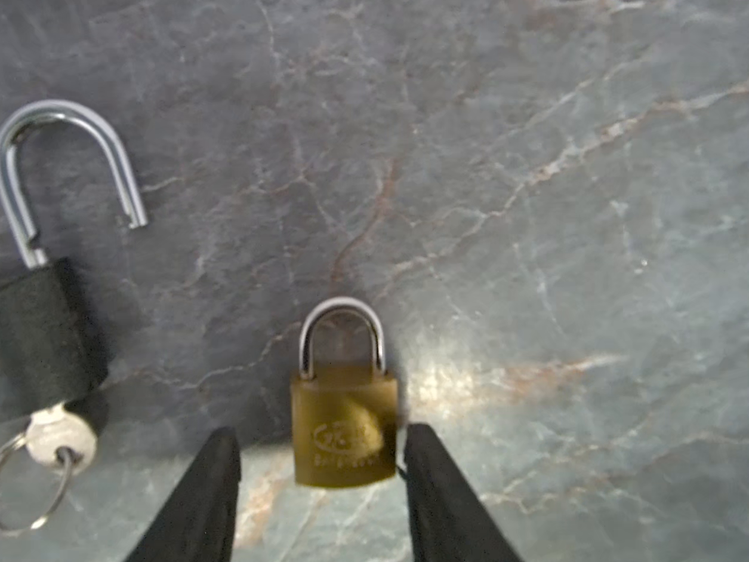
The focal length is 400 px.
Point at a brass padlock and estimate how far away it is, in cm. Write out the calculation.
Pixel: (342, 416)
Edges: (290, 394), (399, 390)
Apparent size = sqrt((399 - 290)^2 + (394 - 390)^2) = 109 px
True size: about 2.5 cm
Depth = focal length * true size / apparent size = 400 * 2.5 / 109 = 9.2 cm
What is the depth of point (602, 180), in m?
0.095
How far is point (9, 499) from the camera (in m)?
0.104
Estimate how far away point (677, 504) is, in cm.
11.2
